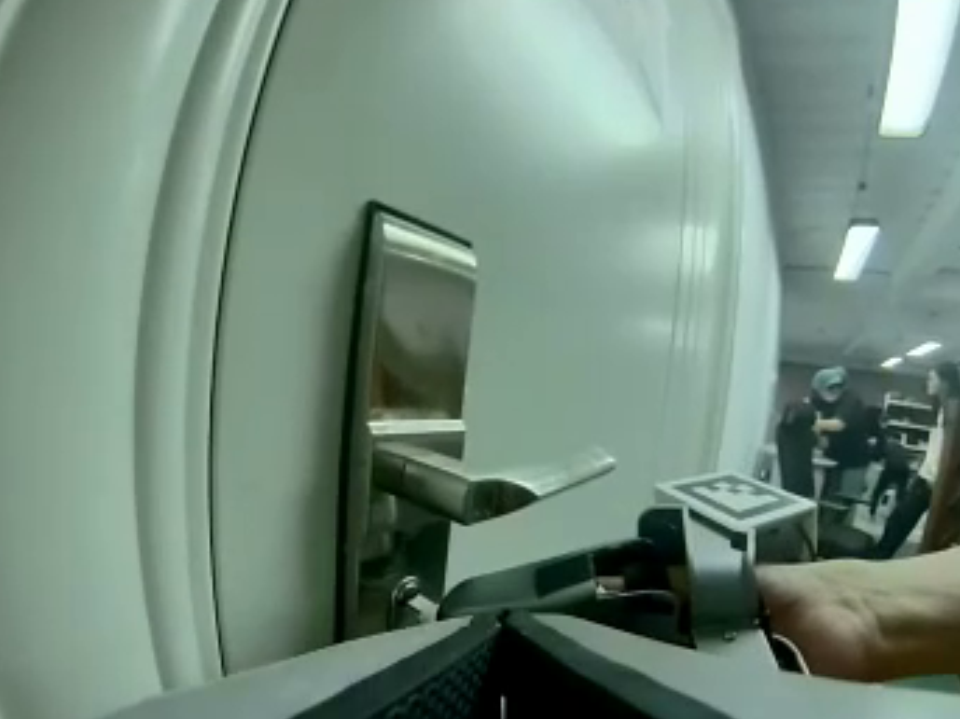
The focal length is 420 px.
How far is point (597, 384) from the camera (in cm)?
39.2
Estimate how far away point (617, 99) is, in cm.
35.5
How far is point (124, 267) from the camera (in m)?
0.104
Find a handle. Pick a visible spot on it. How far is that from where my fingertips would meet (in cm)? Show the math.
Where the fingertips would meet: pixel (508, 598), depth ≈ 11.0 cm
Handle: pixel (426, 477), depth ≈ 19.0 cm
Ahead = object depth - fingertip depth = 19.0 - 11.0 = 8.0 cm
Right of the fingertips ≈ -3.2 cm
Down from the fingertips ≈ -2.0 cm
Total distance = √(ahead² + right² + down²) = √(8.0² + (-3.2)² + (-2.0)²) = 8.8 cm
